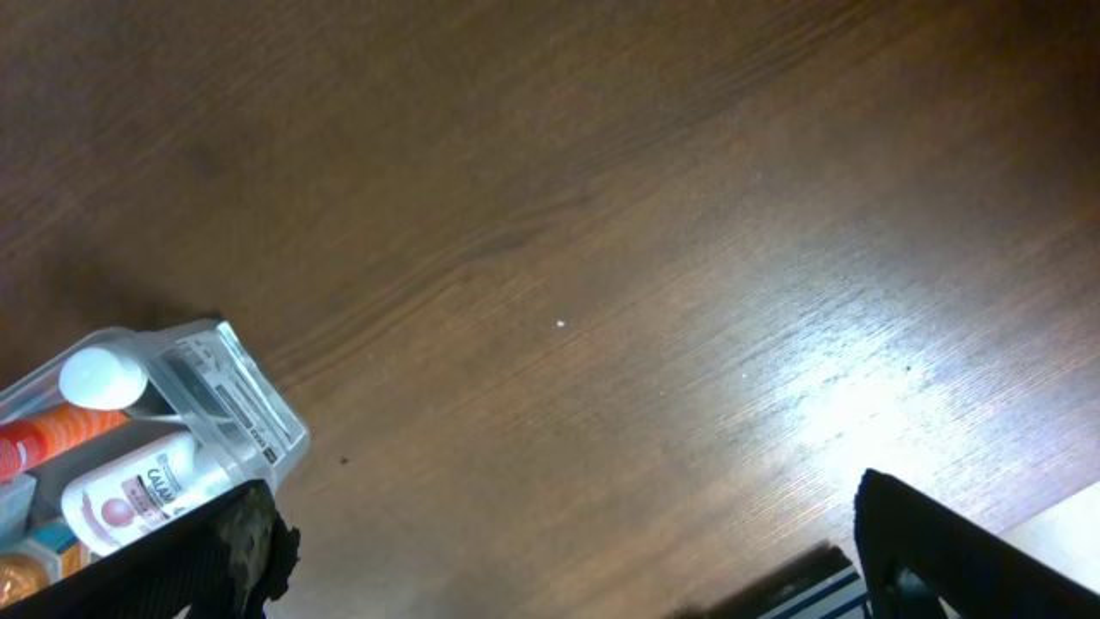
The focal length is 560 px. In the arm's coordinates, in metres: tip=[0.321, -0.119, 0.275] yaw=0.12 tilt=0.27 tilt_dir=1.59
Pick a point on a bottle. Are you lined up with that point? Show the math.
Bottle: pixel (40, 437)
Going straight down, the gripper lands at: (535, 291)
Offset right in the picture ≈ -0.271 m
Offset up in the picture ≈ -0.070 m
Picture right, in the arm's axes = (cos(yaw), sin(yaw)) = (cos(0.12), sin(0.12)) = (0.993, 0.120)
Picture up, in the arm's axes = (-sin(yaw), cos(yaw)) = (-0.120, 0.993)
Move = offset right × picture right + offset up × picture up = -0.271 × (0.993, 0.120) + (-0.070) × (-0.120, 0.993) = (-0.261, -0.102) m
New position = tip + move = (0.321, -0.119) + (-0.261, -0.102) = (0.060, -0.221) m
Length of the move = √((-0.261)² + (-0.102)²) = 0.280 m
Lined up (within 0.02 m)? 0.280 ≥ 0.02, so no
